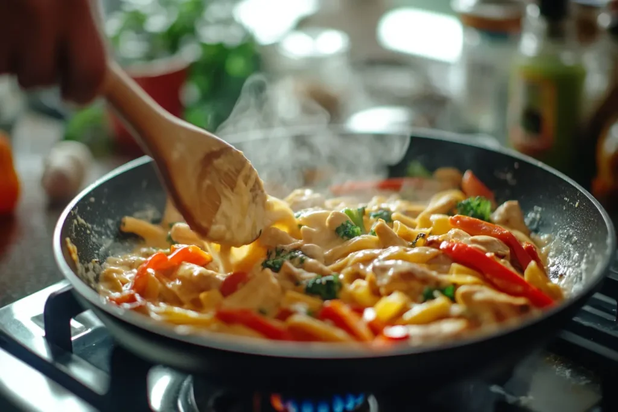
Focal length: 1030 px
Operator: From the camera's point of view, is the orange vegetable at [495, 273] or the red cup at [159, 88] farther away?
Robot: I think the red cup.
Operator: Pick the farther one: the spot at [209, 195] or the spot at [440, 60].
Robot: I think the spot at [440, 60].
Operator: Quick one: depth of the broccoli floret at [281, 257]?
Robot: About 51.5 cm.
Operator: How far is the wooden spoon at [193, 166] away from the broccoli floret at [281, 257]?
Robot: 6.3 cm
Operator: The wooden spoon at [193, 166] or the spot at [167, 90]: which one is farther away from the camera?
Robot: the spot at [167, 90]
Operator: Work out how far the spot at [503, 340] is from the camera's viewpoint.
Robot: Around 39.9 cm.
